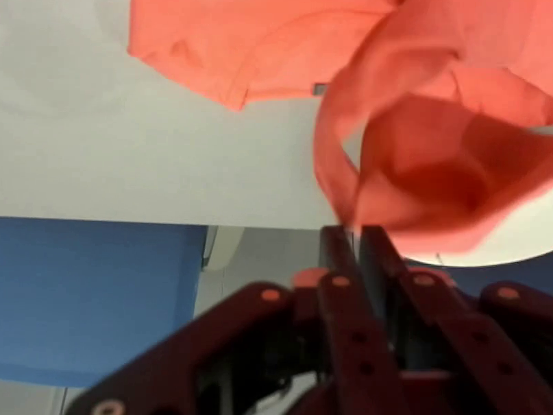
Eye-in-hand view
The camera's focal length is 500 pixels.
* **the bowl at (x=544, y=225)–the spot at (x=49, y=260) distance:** 71.1 centimeters
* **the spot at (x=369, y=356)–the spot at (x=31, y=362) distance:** 86.6 centimeters
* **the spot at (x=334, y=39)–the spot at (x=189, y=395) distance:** 32.1 centimeters
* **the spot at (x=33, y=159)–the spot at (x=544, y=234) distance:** 51.6 centimeters
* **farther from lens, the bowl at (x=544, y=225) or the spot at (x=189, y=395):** The bowl at (x=544, y=225)
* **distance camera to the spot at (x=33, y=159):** 52.7 centimeters
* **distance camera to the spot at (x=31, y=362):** 81.7 centimeters
